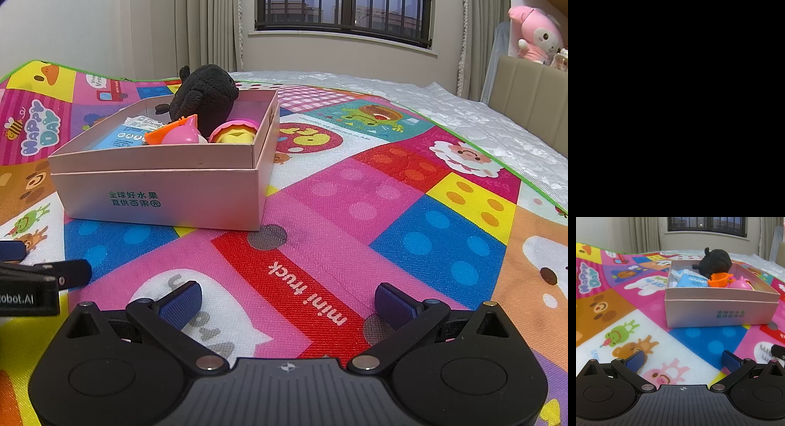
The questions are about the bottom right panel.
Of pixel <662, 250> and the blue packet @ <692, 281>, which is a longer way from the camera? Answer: pixel <662, 250>
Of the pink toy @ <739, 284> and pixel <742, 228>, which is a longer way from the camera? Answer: pixel <742, 228>
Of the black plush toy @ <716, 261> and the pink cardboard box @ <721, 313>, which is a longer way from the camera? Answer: the black plush toy
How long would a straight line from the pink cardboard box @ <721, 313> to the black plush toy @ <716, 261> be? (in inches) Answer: 5.2 in
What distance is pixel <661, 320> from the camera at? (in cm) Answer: 20.2 cm
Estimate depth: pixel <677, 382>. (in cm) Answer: 11.9 cm
